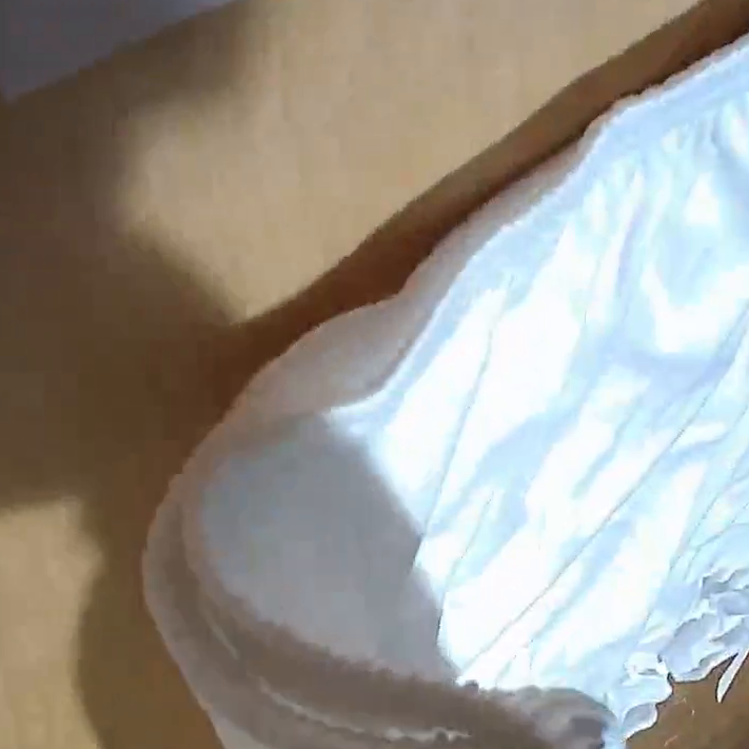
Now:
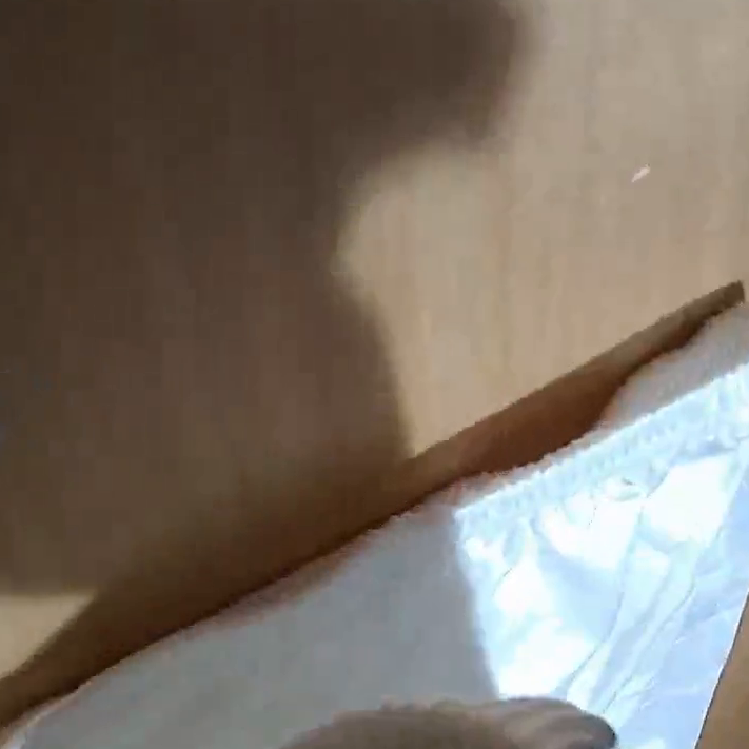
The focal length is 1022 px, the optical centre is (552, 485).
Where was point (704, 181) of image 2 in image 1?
out of view
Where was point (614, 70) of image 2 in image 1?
out of view
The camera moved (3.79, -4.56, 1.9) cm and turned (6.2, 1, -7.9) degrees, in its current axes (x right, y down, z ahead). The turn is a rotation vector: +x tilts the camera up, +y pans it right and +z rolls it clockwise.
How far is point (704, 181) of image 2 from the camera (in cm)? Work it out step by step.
Match in image 1: out of view, so can't triangulate
Estimated depth ≈ 14.1 cm
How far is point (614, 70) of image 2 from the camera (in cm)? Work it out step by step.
Match in image 1: out of view, so can't triangulate
Estimated depth ≈ 11.6 cm
